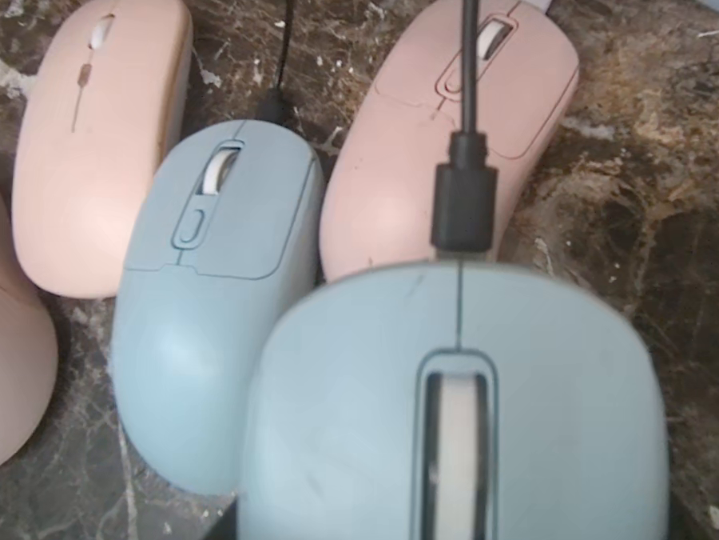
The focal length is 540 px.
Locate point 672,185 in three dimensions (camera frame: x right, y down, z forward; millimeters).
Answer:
(101, -25, 157)

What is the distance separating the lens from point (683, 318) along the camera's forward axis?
0.502 feet

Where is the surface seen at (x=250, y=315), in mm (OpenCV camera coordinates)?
(-29, 11, 164)

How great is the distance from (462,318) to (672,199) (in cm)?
12.2

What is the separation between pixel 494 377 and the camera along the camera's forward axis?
0.239 feet

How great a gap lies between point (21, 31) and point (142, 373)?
6.83 inches

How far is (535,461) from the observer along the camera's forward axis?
0.234 feet

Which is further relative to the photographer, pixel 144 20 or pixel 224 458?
pixel 144 20

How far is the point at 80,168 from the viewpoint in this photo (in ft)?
0.652

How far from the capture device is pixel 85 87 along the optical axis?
0.202m

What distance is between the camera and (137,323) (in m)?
0.170

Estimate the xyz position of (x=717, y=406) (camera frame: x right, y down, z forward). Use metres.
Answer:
(0.105, 0.037, 0.148)

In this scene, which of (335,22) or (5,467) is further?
(5,467)

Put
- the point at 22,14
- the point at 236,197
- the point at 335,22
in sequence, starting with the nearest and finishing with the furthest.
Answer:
1. the point at 236,197
2. the point at 335,22
3. the point at 22,14

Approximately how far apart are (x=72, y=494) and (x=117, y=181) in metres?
0.100

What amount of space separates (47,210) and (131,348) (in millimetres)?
66

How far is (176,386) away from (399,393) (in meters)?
0.107

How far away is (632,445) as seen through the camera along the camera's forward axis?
72 millimetres

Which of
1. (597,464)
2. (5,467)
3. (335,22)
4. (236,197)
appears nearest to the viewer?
(597,464)

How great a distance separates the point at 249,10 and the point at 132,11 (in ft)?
0.138

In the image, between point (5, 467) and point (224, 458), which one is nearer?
point (224, 458)

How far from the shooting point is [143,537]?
203 millimetres

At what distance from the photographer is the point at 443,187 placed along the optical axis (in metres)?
0.084
